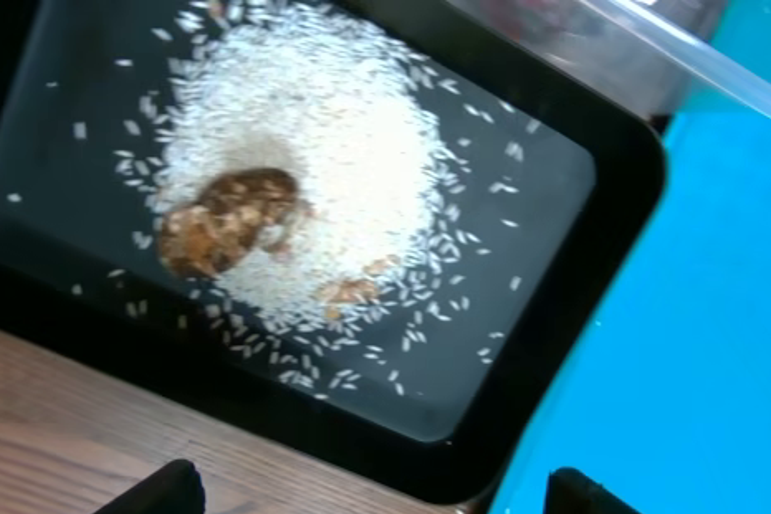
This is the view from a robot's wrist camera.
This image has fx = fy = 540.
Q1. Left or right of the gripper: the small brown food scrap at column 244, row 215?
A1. left

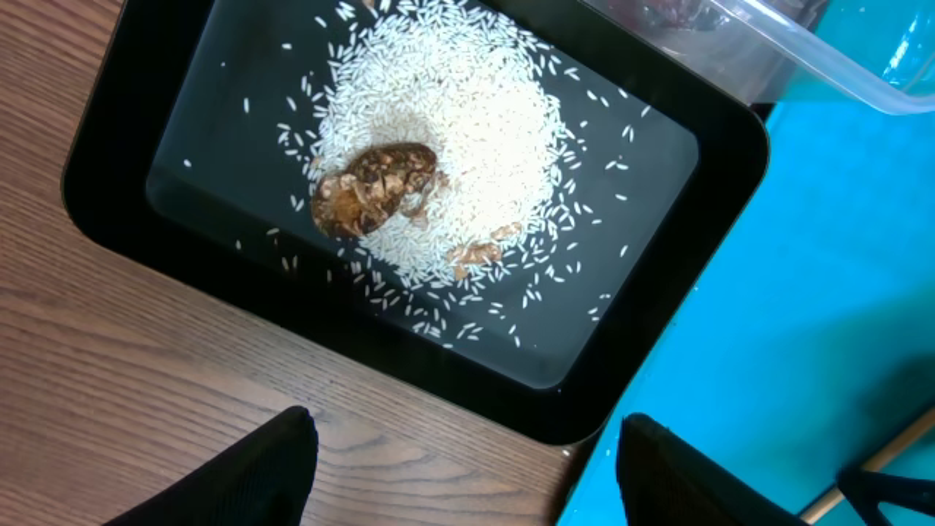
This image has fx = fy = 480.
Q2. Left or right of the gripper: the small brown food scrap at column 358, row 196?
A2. left

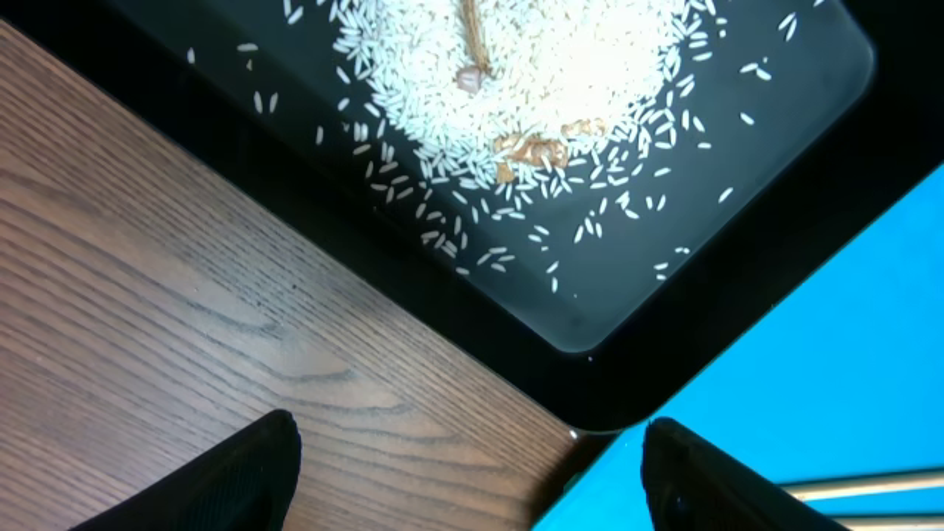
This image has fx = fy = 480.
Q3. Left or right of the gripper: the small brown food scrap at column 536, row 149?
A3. right

